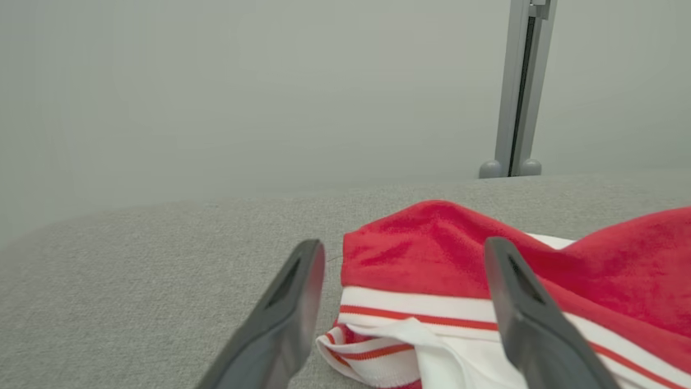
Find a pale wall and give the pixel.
(215, 31)
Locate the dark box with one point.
can't see any dark box
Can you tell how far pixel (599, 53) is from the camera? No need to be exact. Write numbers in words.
five hundred ninety-eight millimetres
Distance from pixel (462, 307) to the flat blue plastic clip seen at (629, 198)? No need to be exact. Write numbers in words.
not visible
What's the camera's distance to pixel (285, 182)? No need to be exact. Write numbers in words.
seven hundred forty-eight millimetres
